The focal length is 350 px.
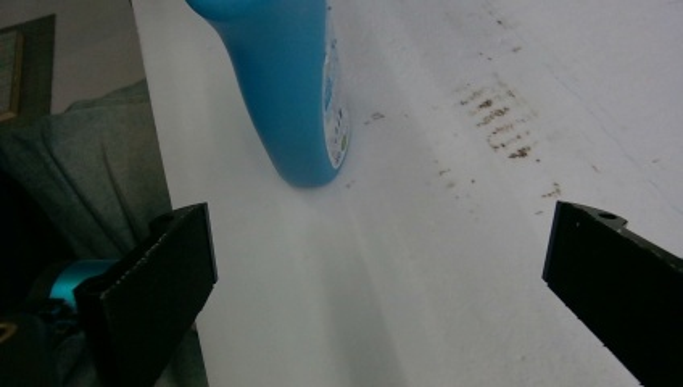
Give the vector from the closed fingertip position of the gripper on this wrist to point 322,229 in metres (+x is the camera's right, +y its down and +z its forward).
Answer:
(-0.021, 0.018, 0.117)

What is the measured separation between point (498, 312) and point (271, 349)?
0.133 metres

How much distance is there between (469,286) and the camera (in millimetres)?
207

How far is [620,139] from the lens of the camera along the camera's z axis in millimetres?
237

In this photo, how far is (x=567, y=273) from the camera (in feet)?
0.296

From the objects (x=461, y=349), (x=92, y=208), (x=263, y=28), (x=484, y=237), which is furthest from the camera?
(x=92, y=208)

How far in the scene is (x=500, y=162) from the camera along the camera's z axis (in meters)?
0.238

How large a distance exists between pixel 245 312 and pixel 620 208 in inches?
9.53

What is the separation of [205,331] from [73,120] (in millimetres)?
304

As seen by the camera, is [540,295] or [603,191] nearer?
[540,295]

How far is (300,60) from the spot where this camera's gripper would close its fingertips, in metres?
0.078

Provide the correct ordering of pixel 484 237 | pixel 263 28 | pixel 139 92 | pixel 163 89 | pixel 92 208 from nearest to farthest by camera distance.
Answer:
pixel 263 28
pixel 484 237
pixel 163 89
pixel 92 208
pixel 139 92

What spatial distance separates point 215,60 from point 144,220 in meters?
0.188

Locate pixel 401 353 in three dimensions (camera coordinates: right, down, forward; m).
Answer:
(0.034, 0.090, 0.196)

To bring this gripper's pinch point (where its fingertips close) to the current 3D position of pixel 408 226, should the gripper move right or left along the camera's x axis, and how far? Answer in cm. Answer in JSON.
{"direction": "right", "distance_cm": 3.4}

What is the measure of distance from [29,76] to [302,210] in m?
1.957

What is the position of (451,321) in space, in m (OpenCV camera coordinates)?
(0.064, 0.074, 0.200)

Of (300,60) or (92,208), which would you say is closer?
(300,60)

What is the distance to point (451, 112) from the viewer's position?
0.258 metres

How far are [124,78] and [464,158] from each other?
166.4 cm

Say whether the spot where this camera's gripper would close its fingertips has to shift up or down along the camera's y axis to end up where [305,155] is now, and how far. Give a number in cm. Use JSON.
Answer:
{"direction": "up", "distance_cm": 2.8}

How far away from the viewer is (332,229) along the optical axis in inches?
9.02

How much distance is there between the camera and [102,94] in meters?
1.454

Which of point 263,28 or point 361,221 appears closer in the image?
point 263,28

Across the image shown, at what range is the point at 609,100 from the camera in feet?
0.821

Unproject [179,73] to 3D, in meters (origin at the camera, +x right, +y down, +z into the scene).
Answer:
(-0.139, -0.103, 0.300)

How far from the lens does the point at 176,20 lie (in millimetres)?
329
